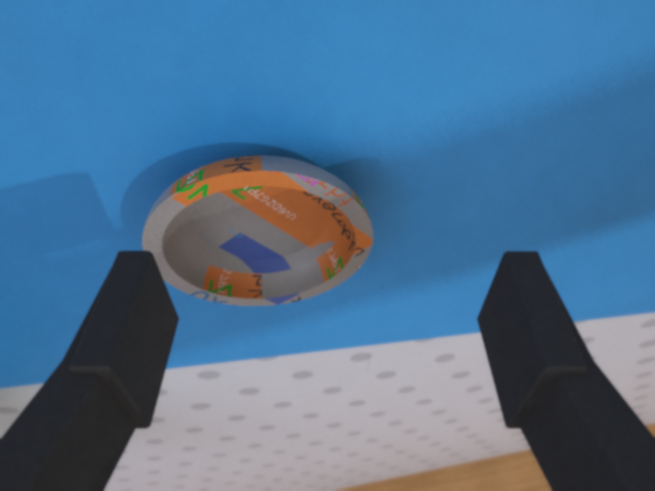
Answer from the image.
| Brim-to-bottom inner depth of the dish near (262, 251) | 1.1 centimeters |
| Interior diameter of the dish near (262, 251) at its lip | 5.4 centimeters |
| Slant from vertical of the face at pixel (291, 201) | 90 deg |
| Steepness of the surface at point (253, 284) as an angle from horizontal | 68 deg |
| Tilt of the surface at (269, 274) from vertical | 39 deg |
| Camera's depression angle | 35 deg |
